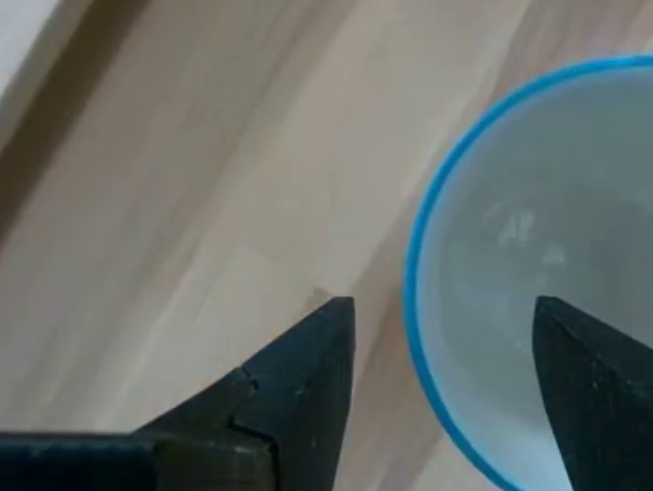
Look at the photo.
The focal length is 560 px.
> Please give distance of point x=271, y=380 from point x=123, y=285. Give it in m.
0.160 metres.
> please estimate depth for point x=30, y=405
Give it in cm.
22.5 centimetres.
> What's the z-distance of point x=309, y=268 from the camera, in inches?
8.1 inches.
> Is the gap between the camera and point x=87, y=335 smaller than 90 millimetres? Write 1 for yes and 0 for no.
0
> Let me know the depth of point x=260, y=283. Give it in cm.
20.9 centimetres.
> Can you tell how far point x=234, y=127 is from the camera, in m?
0.210 metres.
